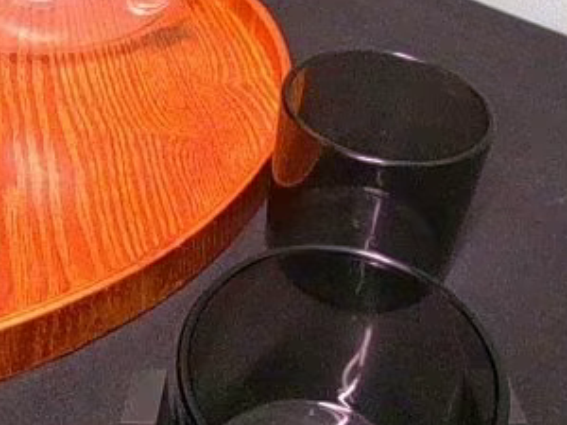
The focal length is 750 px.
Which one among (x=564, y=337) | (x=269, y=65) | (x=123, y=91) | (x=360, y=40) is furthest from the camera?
(x=360, y=40)

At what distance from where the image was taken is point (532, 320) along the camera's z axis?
0.787ft

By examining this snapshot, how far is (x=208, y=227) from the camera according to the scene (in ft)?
0.776

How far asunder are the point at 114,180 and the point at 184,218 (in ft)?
0.106

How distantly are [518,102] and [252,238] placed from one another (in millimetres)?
161

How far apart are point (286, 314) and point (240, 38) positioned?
20.0 centimetres

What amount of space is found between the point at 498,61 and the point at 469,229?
13.9 centimetres

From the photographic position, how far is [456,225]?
23.1 centimetres

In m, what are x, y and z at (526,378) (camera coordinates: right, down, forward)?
(0.072, 0.049, 0.221)

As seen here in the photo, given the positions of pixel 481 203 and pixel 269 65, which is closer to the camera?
pixel 481 203

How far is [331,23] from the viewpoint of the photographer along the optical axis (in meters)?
0.391

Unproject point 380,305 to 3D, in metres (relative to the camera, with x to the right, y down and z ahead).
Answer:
(0.024, 0.023, 0.187)

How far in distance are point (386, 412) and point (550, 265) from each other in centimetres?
10.2

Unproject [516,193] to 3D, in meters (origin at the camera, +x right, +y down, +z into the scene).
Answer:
(0.092, -0.008, 0.291)

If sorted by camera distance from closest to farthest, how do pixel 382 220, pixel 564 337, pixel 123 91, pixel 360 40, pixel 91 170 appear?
pixel 382 220, pixel 564 337, pixel 91 170, pixel 123 91, pixel 360 40

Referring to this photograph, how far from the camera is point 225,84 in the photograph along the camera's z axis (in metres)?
0.322

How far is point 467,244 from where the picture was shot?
10.46 inches

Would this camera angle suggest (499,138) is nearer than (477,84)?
Yes

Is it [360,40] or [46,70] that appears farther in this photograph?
[360,40]

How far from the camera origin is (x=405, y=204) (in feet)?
0.683

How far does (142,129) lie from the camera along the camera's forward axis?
0.292m

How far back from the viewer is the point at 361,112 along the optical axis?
0.850 feet

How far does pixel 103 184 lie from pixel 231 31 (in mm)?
131
